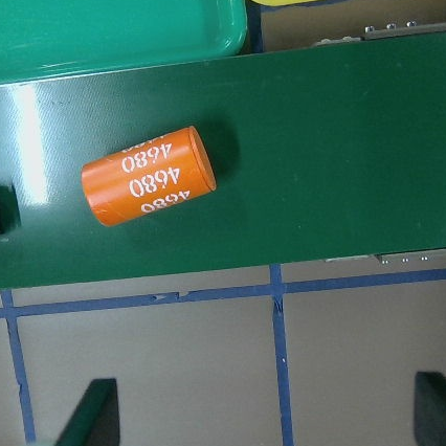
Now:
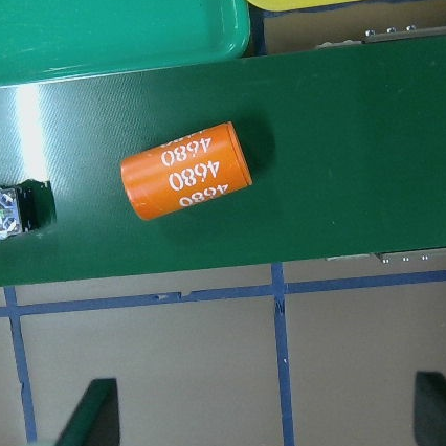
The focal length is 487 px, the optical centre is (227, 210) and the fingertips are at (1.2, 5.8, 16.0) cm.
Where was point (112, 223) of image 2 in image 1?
[78, 229]
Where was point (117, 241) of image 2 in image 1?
[83, 247]
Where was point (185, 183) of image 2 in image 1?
[146, 190]
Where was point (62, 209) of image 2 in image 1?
[27, 215]
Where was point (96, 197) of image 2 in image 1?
[63, 202]
